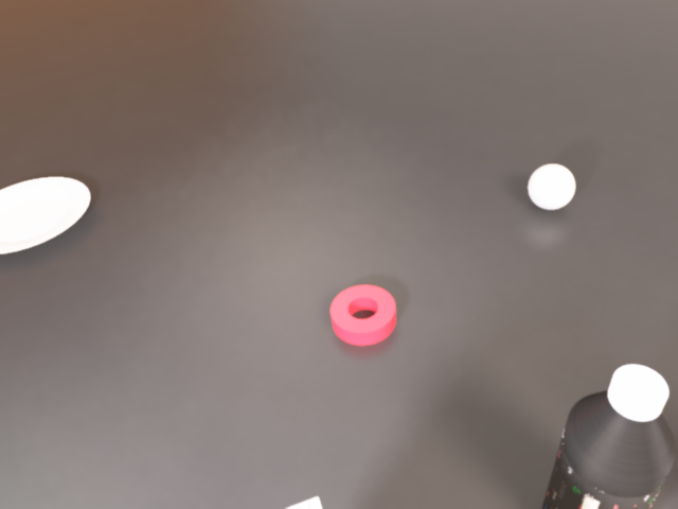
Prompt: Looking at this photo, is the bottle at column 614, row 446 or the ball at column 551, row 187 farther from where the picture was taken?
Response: ball

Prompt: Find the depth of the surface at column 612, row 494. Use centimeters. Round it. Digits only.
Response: 35

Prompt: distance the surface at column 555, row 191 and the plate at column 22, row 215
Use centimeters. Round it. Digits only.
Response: 71

